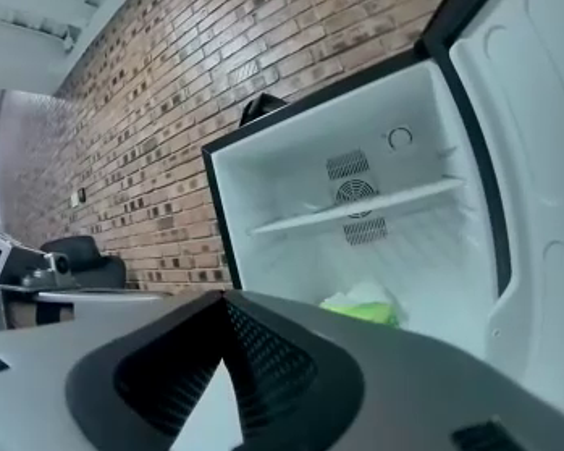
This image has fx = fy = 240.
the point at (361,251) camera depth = 0.527 meters
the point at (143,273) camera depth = 1.067 meters
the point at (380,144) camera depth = 0.464 meters
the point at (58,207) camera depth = 1.422 meters
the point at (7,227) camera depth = 2.547 meters
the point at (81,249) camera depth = 0.887 meters
